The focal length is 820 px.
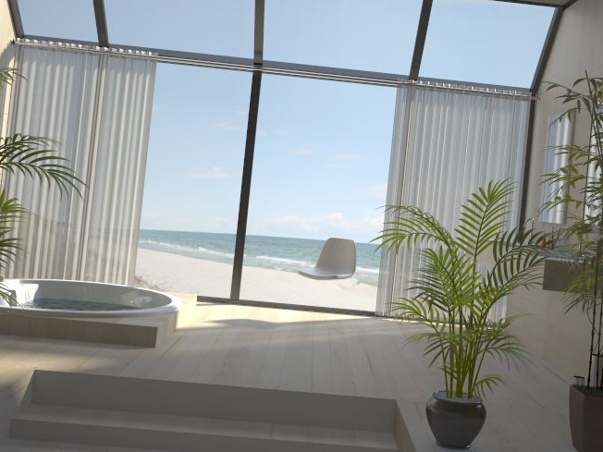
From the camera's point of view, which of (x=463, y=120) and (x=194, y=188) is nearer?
(x=463, y=120)

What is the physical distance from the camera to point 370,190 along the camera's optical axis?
17.4 metres

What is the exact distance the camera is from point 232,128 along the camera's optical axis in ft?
56.9

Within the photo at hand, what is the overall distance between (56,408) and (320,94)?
1378cm

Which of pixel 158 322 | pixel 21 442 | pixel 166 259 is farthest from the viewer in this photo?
pixel 166 259

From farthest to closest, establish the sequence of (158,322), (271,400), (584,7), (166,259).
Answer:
(166,259) > (584,7) > (158,322) > (271,400)

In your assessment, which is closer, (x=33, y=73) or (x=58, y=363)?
(x=58, y=363)

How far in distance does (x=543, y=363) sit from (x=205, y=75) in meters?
12.8

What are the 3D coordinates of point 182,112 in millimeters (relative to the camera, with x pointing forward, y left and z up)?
(17117, 2455, 2366)

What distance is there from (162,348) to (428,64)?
13.3 meters

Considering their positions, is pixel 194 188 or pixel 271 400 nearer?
pixel 271 400

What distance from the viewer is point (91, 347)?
494 cm

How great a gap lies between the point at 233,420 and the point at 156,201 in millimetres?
13181

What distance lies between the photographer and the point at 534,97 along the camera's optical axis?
23.0 feet

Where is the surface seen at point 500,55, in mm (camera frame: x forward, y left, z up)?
(16809, -4187, 3577)

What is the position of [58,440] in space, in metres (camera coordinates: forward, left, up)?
(4.01, 1.13, -1.00)

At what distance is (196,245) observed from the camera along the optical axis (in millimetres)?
17360

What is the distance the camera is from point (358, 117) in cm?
1737

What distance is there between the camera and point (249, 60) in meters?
7.20

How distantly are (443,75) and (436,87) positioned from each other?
411 inches

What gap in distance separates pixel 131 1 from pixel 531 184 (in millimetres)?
11803

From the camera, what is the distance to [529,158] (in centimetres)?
715

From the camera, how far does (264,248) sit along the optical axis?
57.5ft
